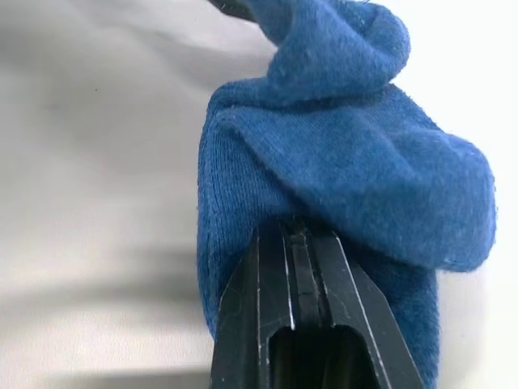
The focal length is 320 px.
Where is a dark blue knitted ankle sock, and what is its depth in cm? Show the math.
Location: (317, 138)
Endpoints: (199, 145), (495, 219)
Size in pixels = √((495 - 199)² + (219 - 145)²) = 305 px
Physical size ≈ 7.8 cm
Distance = focal length · physical size / size in pixels = 320 · 7.8 / 305 = 8.2 cm
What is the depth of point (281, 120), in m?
0.088
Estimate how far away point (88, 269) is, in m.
0.091
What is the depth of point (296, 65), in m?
0.079
